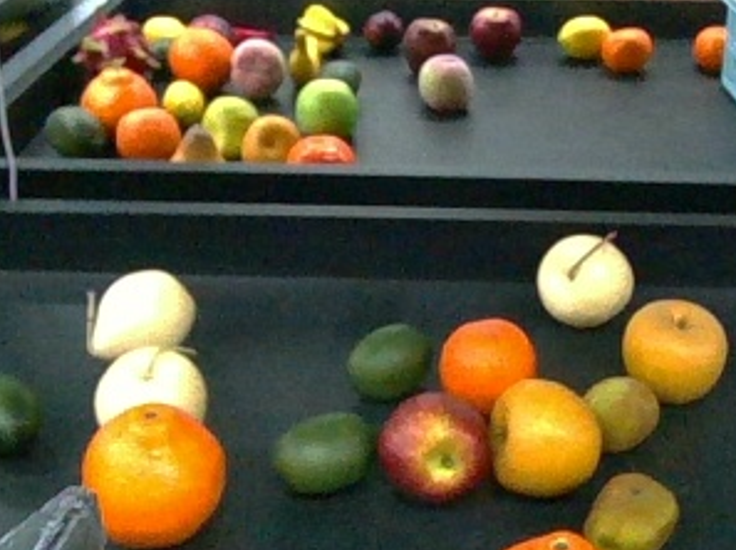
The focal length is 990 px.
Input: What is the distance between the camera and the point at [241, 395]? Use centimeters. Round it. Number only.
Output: 83
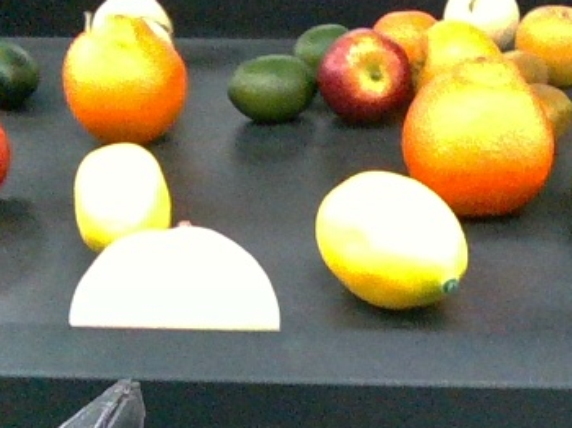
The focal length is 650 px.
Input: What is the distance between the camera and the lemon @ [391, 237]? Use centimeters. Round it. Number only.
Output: 30
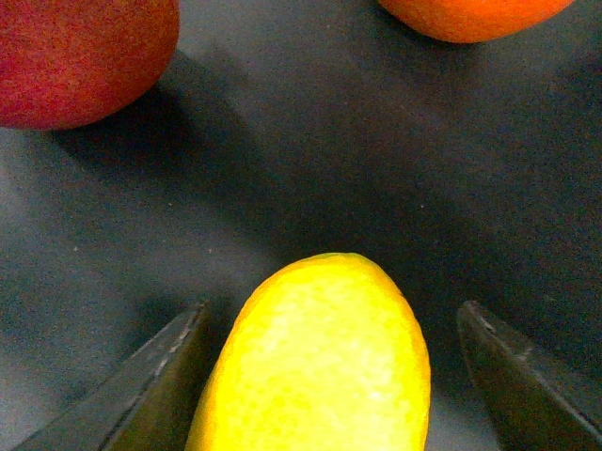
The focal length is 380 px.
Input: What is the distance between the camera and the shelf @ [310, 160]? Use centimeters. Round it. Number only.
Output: 14
